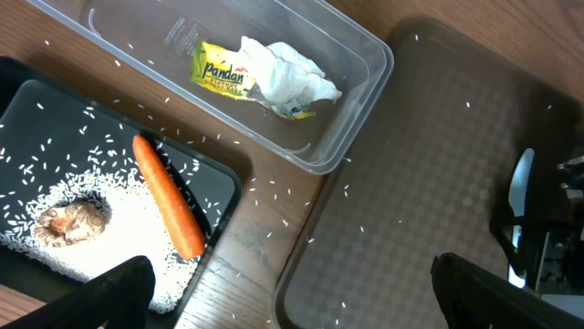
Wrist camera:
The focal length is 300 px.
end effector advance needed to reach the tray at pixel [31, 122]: 226 millimeters
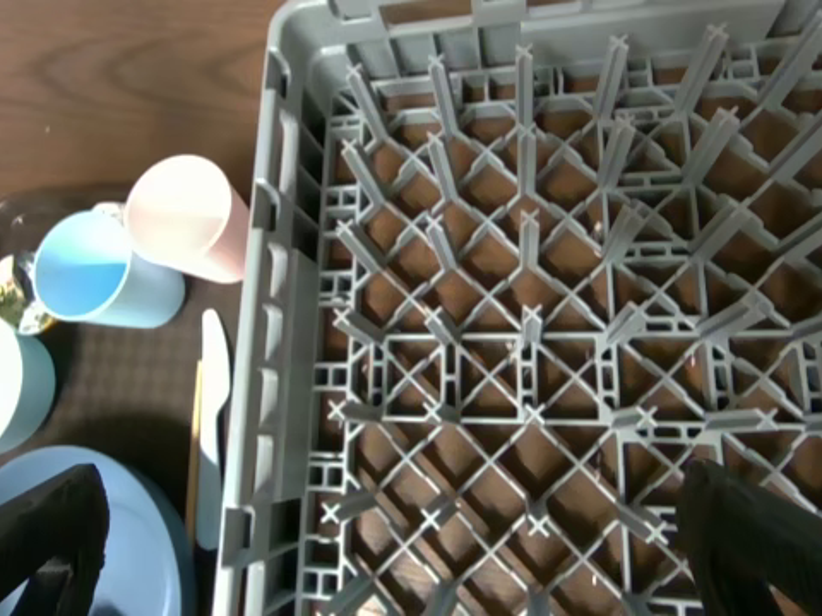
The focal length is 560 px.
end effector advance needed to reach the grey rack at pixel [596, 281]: 270 millimeters
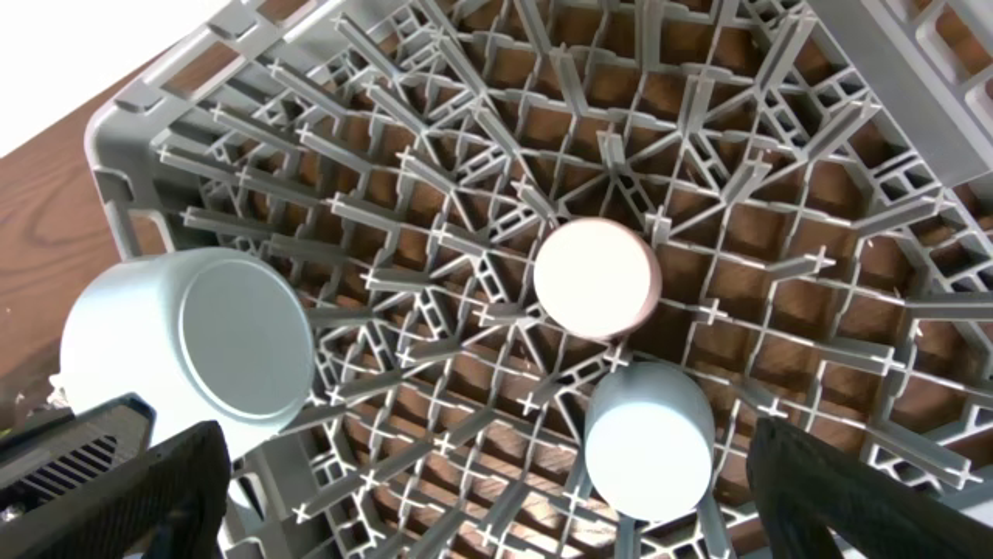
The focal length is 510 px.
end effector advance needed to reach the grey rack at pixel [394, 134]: 332 millimeters
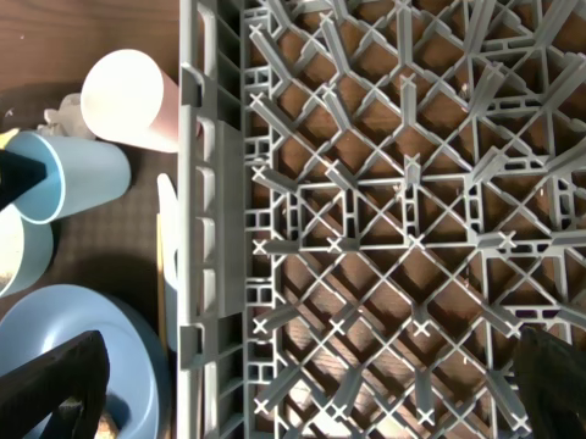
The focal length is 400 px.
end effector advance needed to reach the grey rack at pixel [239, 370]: 190 millimeters
